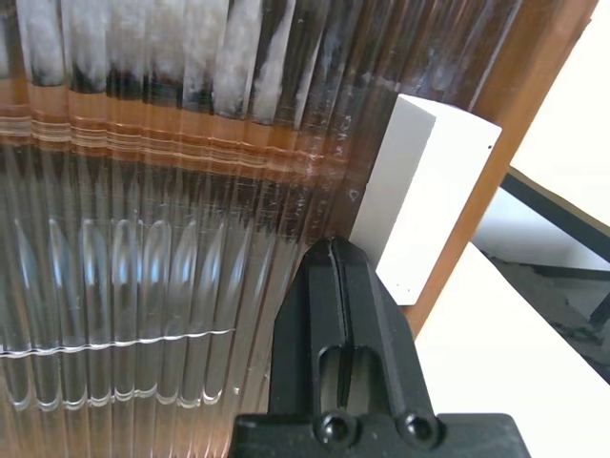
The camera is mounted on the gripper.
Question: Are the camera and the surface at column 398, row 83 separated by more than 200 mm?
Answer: no

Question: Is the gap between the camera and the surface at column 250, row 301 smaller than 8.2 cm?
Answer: no

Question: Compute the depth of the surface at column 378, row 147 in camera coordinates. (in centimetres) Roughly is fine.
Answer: From the lens, the surface at column 378, row 147 is about 10 cm away.

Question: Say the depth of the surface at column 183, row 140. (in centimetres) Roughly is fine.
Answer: The z-distance from the camera to the surface at column 183, row 140 is 9 cm.

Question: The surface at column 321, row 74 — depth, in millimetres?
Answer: From where the picture was taken, the surface at column 321, row 74 is about 88 mm away.

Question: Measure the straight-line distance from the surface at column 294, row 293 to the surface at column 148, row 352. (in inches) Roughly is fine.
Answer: The 3D distance between the surface at column 294, row 293 and the surface at column 148, row 352 comes to 3 in.

